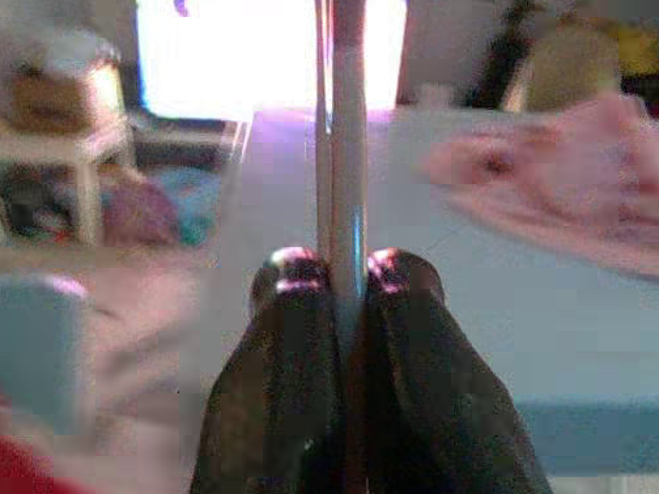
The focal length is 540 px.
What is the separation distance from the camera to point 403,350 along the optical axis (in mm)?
67

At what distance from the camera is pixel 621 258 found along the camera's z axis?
356mm

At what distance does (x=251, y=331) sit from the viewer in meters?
0.07

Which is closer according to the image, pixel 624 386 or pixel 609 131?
pixel 624 386

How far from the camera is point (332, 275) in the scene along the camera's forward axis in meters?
0.08

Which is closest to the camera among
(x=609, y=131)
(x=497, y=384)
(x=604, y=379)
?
(x=497, y=384)

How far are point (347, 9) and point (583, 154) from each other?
38.4 cm

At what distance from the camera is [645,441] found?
0.25m

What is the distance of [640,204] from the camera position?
387mm

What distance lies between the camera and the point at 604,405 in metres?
0.24

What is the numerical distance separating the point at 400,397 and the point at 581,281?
0.30m

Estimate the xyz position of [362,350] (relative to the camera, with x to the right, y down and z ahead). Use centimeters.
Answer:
(0.5, 1.6, 8.0)

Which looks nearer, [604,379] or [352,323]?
[352,323]

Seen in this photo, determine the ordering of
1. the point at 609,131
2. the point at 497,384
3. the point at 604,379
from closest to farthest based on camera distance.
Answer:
the point at 497,384
the point at 604,379
the point at 609,131

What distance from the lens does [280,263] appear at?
0.09 meters

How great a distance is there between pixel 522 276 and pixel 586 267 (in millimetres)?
49

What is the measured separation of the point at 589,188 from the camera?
0.40 metres

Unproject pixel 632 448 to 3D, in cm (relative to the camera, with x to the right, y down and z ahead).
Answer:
(14.1, 9.4, 25.1)

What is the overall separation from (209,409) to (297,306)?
0.02 metres

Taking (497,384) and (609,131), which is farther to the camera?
(609,131)

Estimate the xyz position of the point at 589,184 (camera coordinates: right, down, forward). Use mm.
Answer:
(195, -47, 405)
